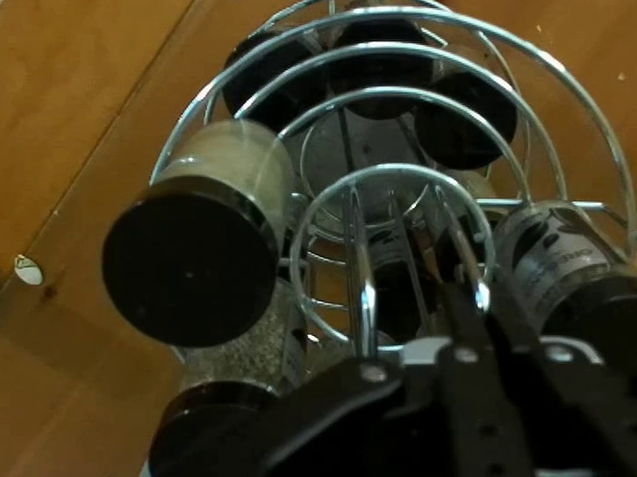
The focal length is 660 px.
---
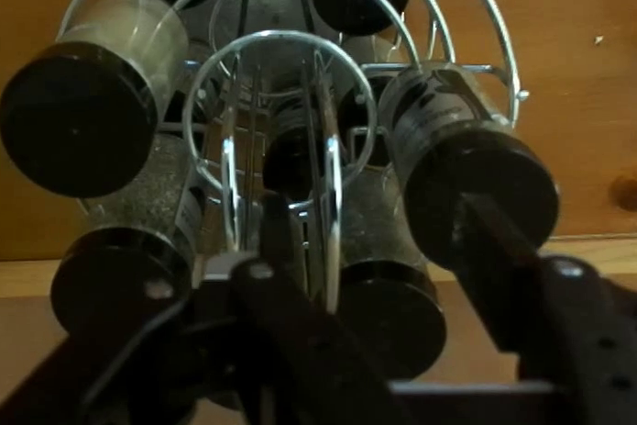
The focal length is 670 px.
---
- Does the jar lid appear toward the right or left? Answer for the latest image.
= left
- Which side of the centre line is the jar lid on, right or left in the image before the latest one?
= left
